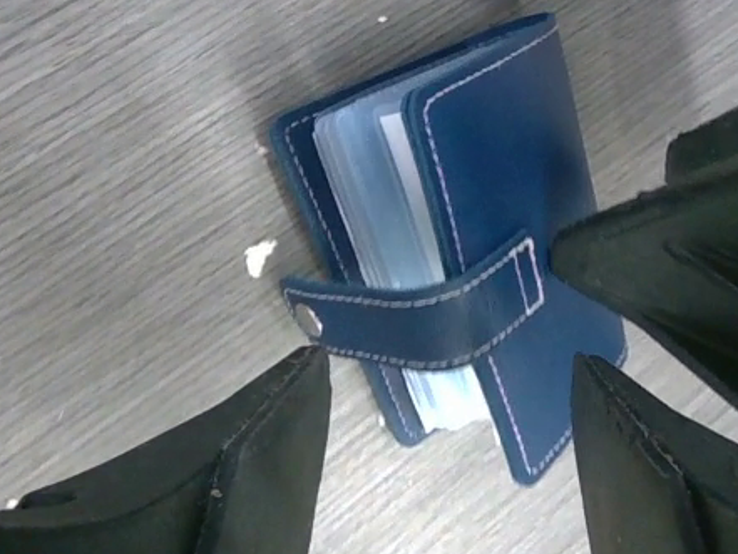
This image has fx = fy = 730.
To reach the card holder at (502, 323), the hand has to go right.
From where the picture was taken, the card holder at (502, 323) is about 7 in away.
